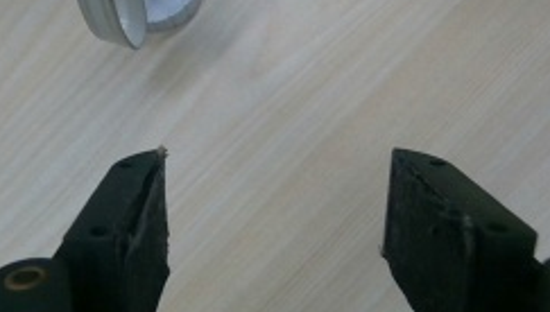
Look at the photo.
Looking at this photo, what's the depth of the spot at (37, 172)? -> 26.7 cm
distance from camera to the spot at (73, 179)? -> 26.7 cm
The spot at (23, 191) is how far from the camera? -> 26.6 cm
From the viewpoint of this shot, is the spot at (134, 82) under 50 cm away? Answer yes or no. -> yes
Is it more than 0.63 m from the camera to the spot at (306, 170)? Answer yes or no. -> no
